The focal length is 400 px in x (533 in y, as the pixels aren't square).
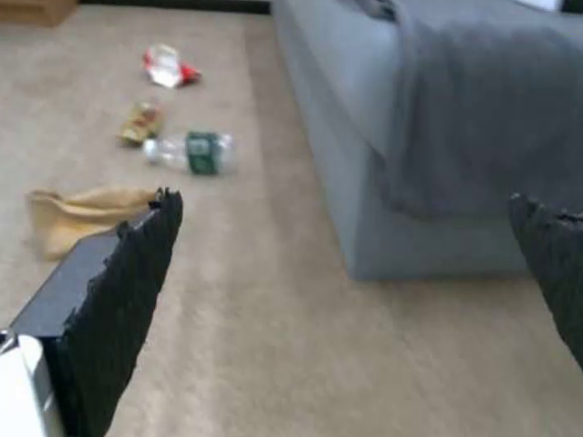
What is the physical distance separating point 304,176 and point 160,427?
0.50m

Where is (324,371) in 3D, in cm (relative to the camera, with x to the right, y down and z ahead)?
(4.3, 14.5, 51.0)

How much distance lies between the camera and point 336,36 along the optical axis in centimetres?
58.9

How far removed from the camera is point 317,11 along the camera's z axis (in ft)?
2.37

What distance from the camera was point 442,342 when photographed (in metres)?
0.55

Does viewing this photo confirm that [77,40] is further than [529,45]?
Yes

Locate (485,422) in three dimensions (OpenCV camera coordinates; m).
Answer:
(0.232, 0.183, 0.468)

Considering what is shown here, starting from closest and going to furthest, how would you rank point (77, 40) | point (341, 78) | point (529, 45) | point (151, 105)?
1. point (529, 45)
2. point (341, 78)
3. point (151, 105)
4. point (77, 40)

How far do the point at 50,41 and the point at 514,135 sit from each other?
144.1 cm

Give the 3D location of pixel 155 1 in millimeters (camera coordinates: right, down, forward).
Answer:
(-596, -720, 1786)

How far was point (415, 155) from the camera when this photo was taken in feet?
1.52

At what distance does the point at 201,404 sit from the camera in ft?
1.54

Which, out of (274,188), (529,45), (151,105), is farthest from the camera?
(151,105)

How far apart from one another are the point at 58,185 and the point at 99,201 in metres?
0.19

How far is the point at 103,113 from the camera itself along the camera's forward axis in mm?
999

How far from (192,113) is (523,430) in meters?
0.87

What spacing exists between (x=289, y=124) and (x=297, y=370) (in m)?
0.61

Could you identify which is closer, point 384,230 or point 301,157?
point 384,230

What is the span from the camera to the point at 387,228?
0.58 metres

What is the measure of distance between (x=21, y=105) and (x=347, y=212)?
858 mm

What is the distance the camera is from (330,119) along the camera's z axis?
68.6 centimetres

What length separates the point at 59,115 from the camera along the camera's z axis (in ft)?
3.20

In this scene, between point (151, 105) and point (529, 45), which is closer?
point (529, 45)
